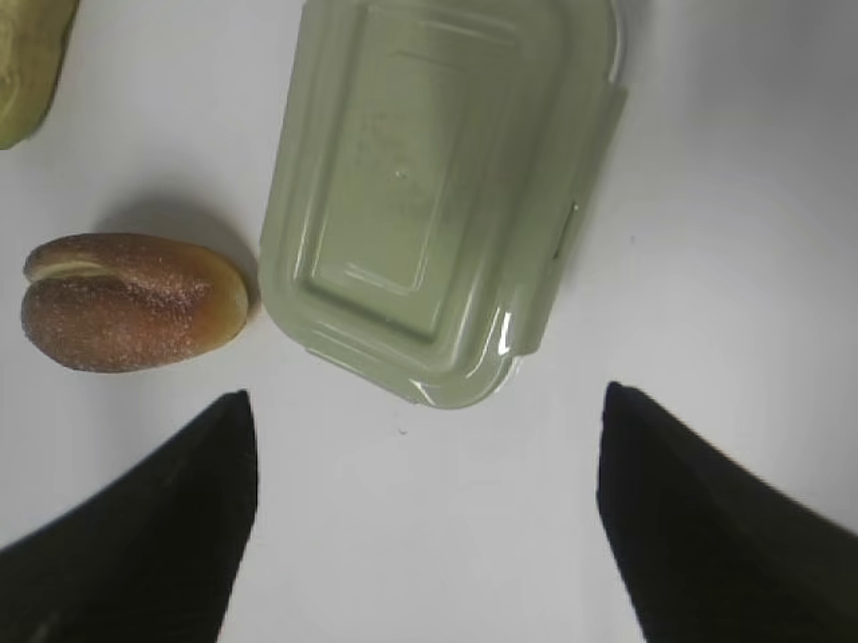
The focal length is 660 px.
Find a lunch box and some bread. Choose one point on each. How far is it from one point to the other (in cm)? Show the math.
Lunch box: at (436, 188), depth: about 19.8 cm
Bread: at (128, 302), depth: about 27.2 cm
Difference in the image plane: about 13.1 cm
Depth difference = 27.2 - 19.8 = 7.4 cm
Distance = sqrt(difference in the image plane^2 + depth difference^2) = sqrt(13.1^2 + 7.4^2) = 15.0 cm
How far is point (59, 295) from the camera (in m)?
0.277
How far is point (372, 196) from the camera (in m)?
0.207
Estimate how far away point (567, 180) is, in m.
0.185
